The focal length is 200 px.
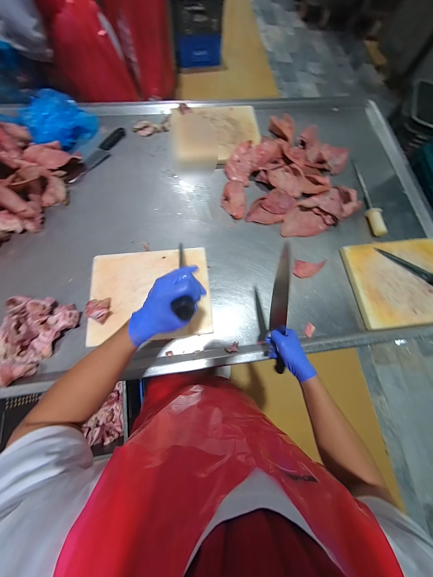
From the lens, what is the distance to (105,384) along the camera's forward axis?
321 mm

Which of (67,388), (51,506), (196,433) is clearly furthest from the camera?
(67,388)

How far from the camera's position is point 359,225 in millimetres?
780

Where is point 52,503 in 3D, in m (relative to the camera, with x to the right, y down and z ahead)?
(-0.138, 0.180, 0.167)

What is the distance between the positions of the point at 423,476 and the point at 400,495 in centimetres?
19.7

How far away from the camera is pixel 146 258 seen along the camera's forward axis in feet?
2.19

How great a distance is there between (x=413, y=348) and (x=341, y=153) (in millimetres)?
1422

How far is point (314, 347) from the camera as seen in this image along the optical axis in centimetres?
61.1

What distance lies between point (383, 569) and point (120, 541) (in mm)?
201

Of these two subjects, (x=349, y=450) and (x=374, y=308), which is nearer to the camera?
(x=349, y=450)

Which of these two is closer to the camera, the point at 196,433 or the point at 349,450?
the point at 196,433

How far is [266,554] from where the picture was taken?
130 mm

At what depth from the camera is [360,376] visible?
53.99 inches

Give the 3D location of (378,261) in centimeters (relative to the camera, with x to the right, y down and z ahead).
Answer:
(56.6, -9.3, 69.8)

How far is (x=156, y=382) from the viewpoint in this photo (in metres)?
0.63

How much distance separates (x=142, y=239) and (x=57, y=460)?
0.62 m

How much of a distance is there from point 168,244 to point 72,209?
1.235 feet

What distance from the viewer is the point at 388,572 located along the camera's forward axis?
155 millimetres

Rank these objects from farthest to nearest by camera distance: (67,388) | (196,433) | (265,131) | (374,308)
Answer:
(265,131), (374,308), (67,388), (196,433)

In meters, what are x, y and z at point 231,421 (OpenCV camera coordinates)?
(0.022, 0.195, 0.294)

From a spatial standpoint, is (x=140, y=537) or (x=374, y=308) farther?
(x=374, y=308)

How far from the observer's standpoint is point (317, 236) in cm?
74.5

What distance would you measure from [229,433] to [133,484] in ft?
0.40
